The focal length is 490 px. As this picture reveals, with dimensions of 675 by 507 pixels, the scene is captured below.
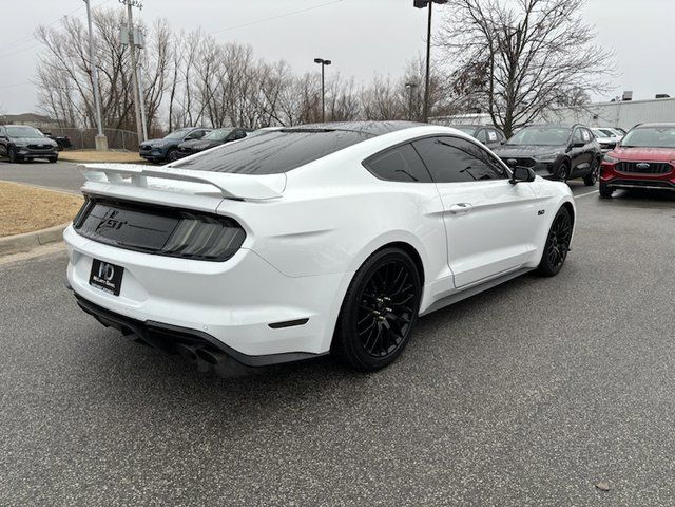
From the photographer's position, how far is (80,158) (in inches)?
930

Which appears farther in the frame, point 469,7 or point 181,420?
point 469,7

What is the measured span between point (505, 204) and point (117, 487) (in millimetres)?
3323

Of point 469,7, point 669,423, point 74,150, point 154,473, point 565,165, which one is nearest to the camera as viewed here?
point 154,473

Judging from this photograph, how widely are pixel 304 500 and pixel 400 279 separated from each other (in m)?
1.47

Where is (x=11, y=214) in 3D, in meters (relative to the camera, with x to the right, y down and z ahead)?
(-4.80, -0.57, 7.18)

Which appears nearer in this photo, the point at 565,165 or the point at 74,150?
the point at 565,165

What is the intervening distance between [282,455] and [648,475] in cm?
165

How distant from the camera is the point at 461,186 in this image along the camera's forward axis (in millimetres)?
3621

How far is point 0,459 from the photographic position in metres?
2.27

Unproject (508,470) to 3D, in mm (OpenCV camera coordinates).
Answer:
(775, 980, 2211)

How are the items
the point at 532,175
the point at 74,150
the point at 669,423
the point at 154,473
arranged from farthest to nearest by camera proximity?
the point at 74,150
the point at 532,175
the point at 669,423
the point at 154,473

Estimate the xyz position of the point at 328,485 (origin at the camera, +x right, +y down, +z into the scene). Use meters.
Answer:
(-0.04, 1.01, 2.13)

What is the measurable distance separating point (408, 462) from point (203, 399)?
1207 mm

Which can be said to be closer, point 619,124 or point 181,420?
point 181,420

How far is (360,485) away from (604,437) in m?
1.27

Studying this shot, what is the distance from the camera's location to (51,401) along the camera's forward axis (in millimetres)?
2738

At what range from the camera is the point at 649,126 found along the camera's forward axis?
1134cm

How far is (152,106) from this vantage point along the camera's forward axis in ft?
152

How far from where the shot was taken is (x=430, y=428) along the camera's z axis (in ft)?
8.27

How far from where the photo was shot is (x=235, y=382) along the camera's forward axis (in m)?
2.95

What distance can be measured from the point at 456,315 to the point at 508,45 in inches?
791

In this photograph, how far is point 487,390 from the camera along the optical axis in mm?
2891
